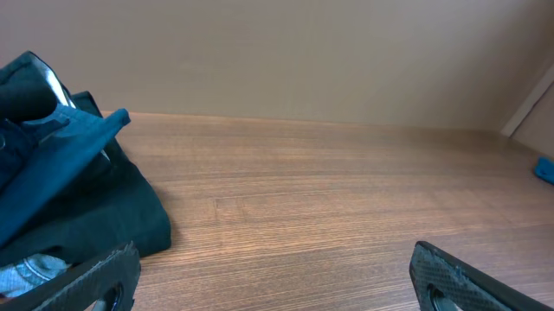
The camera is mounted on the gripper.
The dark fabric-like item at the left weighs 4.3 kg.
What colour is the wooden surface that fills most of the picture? The wooden surface is brown.
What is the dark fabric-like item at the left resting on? The wooden surface.
Please tell me the depth of the plain tan wall at column 302, row 61 as seen from the camera. Report lengths in cm. About 60.1 centimetres.
Is the surface at column 151, row 238 out past 58 centimetres from the camera? (yes/no) No.
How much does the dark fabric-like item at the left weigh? It weighs 4.3 kg.
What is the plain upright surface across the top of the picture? A wall.
Distance between the plain tan wall at column 302, row 61 and the surface at column 144, row 293 please
Report lengths in cm. About 50.9 centimetres.
